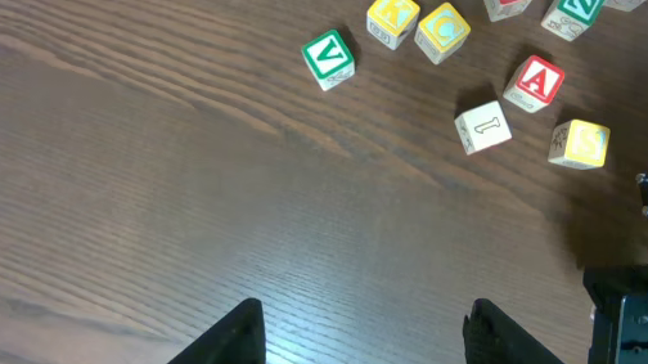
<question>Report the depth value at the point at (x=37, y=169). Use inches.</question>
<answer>14.3 inches.</answer>
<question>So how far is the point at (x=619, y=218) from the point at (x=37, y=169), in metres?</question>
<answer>0.475 metres.</answer>
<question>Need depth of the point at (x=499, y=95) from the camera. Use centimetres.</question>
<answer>32.8 centimetres.</answer>
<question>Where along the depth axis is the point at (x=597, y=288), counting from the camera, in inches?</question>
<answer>10.8 inches.</answer>
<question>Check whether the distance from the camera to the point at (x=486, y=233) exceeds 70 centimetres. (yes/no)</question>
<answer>No.</answer>
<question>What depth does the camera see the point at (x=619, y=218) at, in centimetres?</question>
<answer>31.3 centimetres.</answer>
